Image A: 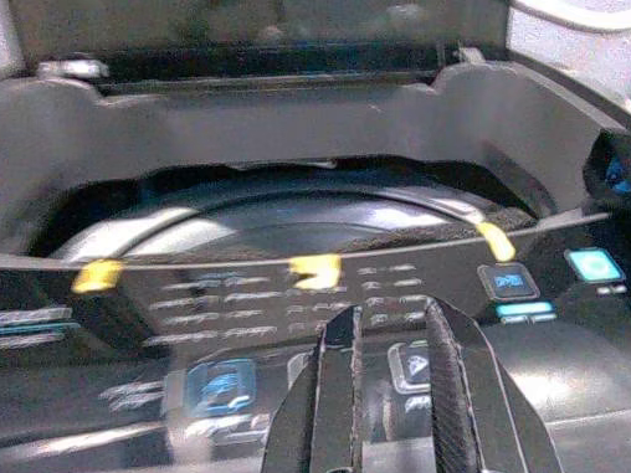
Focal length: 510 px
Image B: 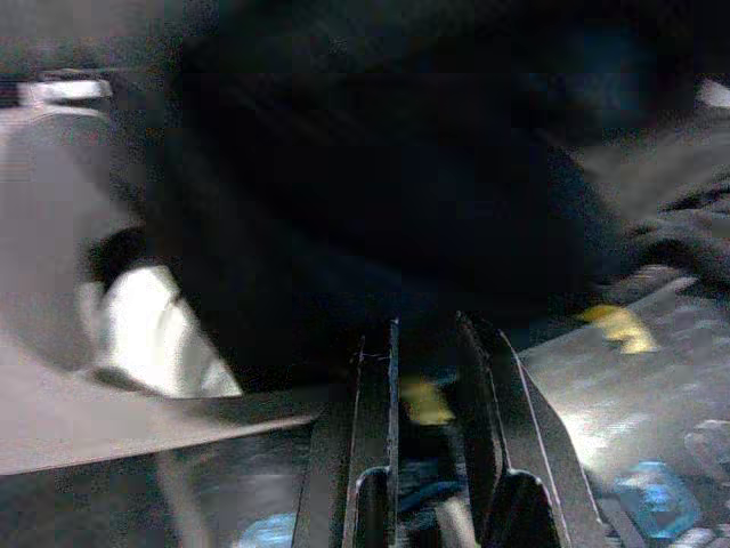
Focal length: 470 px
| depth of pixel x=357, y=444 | 7 centimetres |
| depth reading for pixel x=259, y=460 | 11 centimetres |
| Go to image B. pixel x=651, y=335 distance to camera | 16 centimetres |
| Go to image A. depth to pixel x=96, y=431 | 16 centimetres |
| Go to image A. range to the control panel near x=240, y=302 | 19 centimetres |
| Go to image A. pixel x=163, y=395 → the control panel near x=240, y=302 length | 4 centimetres |
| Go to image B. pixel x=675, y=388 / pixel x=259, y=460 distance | 13 centimetres |
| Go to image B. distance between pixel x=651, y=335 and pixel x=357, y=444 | 14 centimetres |
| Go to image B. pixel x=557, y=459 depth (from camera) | 7 centimetres |
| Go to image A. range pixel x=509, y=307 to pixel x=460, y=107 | 31 centimetres |
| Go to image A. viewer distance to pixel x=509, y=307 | 19 centimetres |
